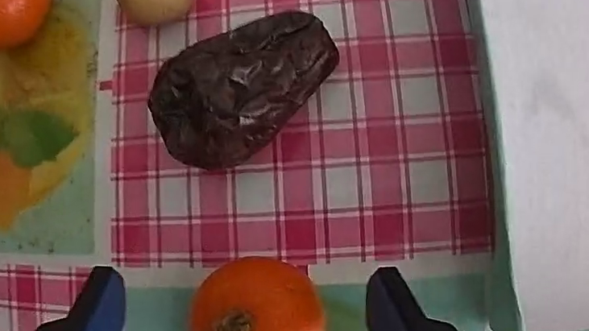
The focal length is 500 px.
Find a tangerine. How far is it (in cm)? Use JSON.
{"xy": [259, 310], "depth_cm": 11.5}
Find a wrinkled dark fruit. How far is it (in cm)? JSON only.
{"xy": [223, 100], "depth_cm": 12.2}
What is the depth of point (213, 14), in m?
0.16
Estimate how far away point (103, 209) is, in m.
0.16
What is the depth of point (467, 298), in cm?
13.0
